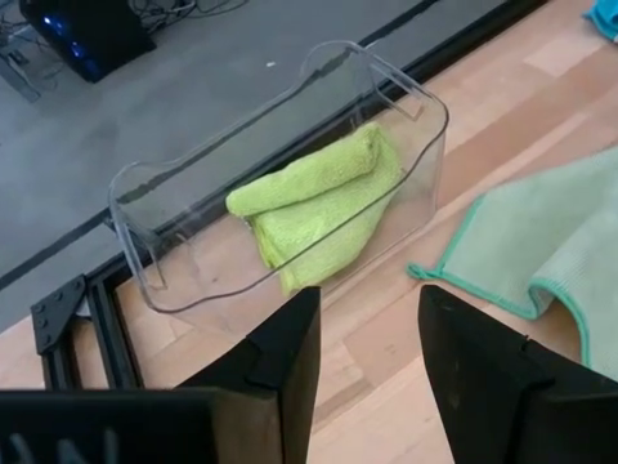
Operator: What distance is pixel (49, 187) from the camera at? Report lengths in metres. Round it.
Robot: 2.07
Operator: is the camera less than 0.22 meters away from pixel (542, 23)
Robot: No.
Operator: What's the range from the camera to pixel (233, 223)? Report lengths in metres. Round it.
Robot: 0.44
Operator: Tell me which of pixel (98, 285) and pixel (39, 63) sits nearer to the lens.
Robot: pixel (98, 285)
